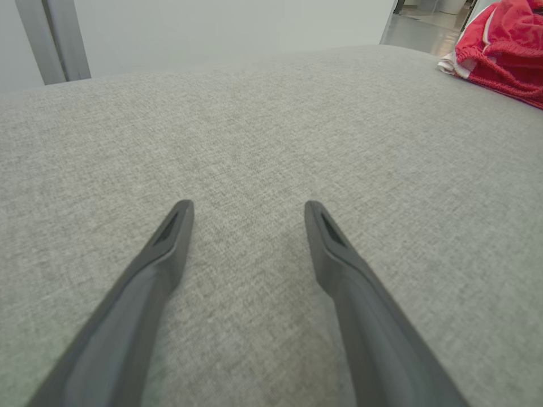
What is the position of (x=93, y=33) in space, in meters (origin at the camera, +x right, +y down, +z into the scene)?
(-0.289, -0.279, 0.404)

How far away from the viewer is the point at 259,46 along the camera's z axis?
25.17 inches

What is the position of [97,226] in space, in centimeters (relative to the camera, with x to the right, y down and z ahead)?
(-6.2, 0.9, 9.3)

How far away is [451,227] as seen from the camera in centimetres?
12.6

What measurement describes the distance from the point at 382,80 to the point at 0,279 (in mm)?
309

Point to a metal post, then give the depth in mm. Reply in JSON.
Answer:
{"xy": [54, 39], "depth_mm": 376}

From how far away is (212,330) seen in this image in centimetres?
7.7

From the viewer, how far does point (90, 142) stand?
0.416ft

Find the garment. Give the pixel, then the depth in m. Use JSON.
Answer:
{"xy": [522, 56], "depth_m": 0.299}

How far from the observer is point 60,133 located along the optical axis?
12.8 cm

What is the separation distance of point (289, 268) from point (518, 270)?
0.308 ft

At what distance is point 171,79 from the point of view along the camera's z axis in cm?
19.3

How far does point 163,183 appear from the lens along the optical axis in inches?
4.46

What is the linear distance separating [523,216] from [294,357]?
0.14 metres

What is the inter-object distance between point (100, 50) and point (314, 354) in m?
0.55

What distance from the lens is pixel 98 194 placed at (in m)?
0.10

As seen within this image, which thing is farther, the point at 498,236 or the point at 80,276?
the point at 498,236

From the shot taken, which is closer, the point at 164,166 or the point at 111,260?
the point at 111,260

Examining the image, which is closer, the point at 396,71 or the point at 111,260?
the point at 111,260
